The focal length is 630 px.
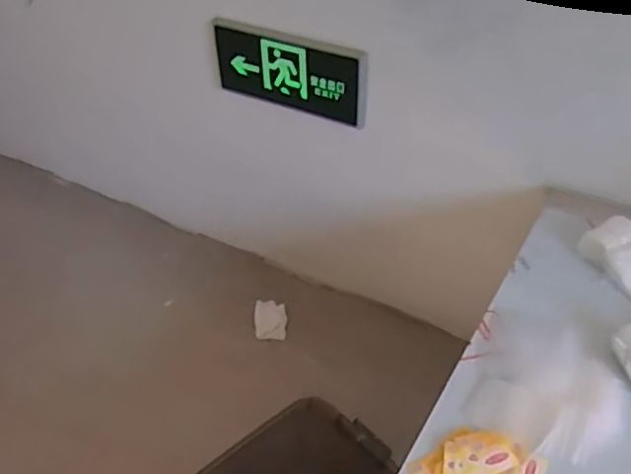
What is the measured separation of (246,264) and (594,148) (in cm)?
87.8

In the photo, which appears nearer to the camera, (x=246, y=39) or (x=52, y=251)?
(x=246, y=39)

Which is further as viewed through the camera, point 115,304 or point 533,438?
point 115,304

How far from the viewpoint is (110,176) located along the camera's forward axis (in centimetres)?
209.9

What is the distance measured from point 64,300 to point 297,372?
691 mm

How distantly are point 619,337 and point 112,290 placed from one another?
1281 millimetres

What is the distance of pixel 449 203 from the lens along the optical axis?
1.373 metres

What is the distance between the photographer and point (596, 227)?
0.939 meters

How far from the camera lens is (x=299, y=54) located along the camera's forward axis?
1.238m

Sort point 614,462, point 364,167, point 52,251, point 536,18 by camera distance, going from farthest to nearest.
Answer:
1. point 52,251
2. point 364,167
3. point 536,18
4. point 614,462

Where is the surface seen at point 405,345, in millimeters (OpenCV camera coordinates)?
(199, 238, 1376)

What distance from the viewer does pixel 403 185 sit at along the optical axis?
146.5 centimetres

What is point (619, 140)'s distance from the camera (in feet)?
4.037

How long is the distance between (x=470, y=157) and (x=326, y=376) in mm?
573

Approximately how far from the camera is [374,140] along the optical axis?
147.8cm

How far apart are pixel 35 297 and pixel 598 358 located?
4.414 feet

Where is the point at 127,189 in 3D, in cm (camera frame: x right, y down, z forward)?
(-63.2, -16.1, 210.2)

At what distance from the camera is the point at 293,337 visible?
4.782 ft

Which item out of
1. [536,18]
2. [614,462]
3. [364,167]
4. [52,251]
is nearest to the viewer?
[614,462]

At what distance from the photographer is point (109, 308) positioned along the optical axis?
1653mm

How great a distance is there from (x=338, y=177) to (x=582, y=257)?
0.759 metres

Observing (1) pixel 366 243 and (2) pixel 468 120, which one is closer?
(2) pixel 468 120

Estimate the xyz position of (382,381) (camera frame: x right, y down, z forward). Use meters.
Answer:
(0.140, 0.305, 1.319)
